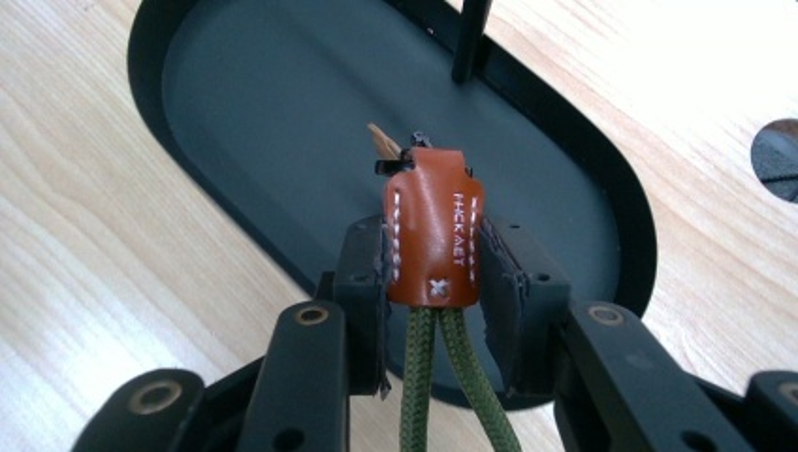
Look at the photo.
Q: Find the small brown leather fob in the camera frame (x right, y up, z forward) and report its coordinates in inches.
A: (0.3, 0.3, 3.8)
